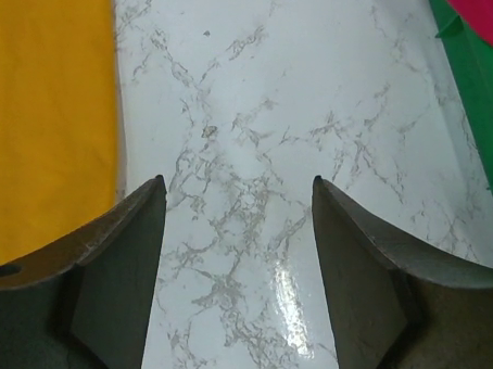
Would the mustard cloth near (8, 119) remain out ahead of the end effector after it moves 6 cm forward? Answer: yes
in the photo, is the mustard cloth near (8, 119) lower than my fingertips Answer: no
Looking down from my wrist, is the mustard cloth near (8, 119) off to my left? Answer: yes
